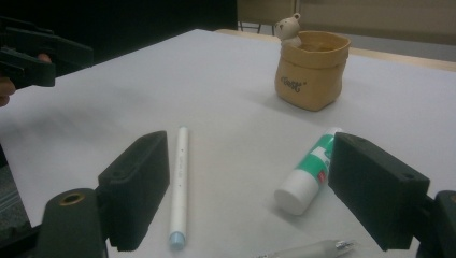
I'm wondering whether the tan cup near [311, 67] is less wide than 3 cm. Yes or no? no
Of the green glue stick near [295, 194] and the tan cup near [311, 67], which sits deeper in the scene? tan cup
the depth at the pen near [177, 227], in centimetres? 17.3
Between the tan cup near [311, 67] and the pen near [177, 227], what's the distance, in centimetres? 21.3
